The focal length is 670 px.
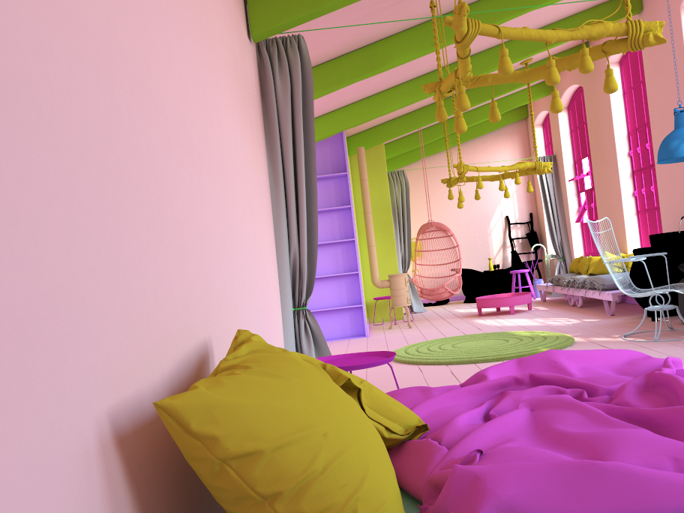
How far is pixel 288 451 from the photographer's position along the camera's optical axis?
1.63 metres

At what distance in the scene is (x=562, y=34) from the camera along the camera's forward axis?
4.52m

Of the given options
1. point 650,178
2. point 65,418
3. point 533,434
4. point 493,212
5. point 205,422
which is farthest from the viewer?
point 493,212

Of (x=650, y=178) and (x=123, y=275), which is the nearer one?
(x=123, y=275)

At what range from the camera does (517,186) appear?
48.3 feet

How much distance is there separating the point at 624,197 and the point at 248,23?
7.11 m

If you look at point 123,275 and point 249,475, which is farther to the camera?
point 123,275

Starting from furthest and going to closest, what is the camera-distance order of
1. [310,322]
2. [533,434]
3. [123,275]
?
[310,322], [533,434], [123,275]

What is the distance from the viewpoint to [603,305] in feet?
32.9

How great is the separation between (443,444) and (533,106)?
12.9 metres

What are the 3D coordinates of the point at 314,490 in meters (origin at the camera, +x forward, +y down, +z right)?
(1.62, 0.57, -0.07)

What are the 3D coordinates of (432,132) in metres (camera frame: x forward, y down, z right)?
(12.60, -2.35, 1.71)

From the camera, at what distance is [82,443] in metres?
1.41

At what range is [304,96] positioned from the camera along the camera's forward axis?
4.93 meters

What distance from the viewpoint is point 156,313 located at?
6.52ft

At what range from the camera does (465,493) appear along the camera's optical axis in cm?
179

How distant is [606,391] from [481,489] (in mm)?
1129

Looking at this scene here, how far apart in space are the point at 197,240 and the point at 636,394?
1.75 m

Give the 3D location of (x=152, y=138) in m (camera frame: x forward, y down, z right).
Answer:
(2.16, -0.38, -0.61)

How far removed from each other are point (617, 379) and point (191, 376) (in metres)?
1.75

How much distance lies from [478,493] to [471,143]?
1360 centimetres

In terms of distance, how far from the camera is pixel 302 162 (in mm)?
4803
